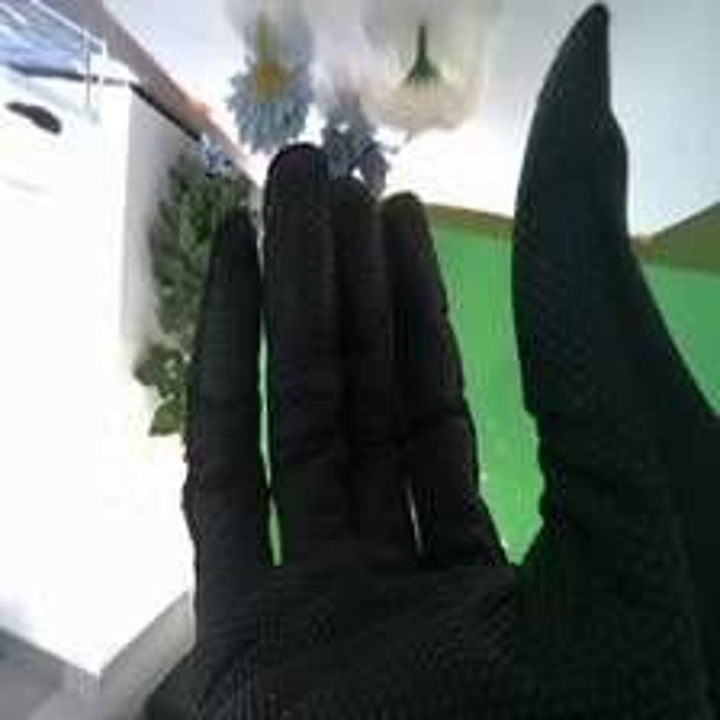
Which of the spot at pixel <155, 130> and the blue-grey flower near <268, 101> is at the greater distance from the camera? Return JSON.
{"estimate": "spot at pixel <155, 130>"}
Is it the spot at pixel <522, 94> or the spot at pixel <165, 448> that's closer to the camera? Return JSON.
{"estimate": "spot at pixel <522, 94>"}
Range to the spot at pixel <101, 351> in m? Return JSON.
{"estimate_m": 2.50}
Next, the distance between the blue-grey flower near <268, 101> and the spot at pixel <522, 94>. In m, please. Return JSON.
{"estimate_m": 0.11}
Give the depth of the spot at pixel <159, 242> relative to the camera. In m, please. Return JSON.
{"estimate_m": 2.64}
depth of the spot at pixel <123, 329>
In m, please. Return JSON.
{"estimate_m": 2.55}
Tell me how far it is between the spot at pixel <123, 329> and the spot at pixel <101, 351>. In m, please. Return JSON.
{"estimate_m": 0.16}
